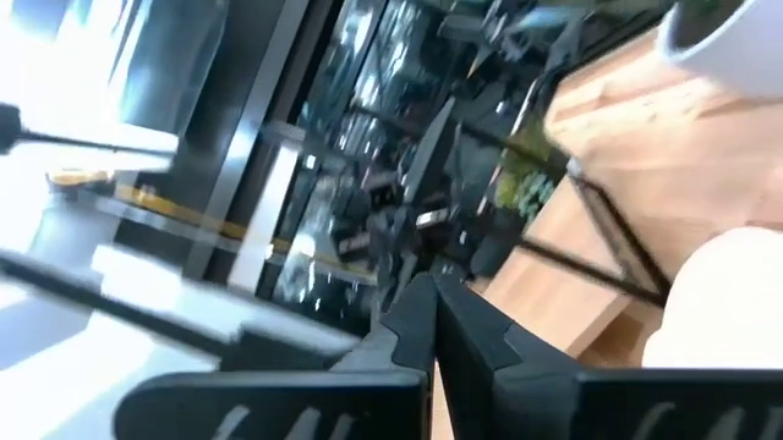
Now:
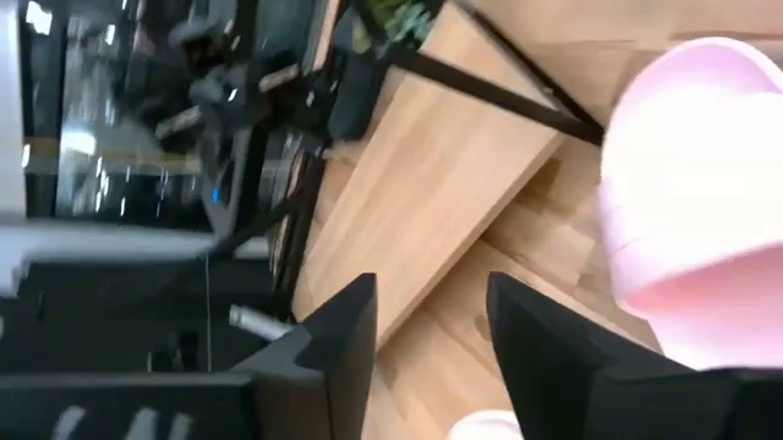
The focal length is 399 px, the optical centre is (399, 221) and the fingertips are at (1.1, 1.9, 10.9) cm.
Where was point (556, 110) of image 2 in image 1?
[622, 278]
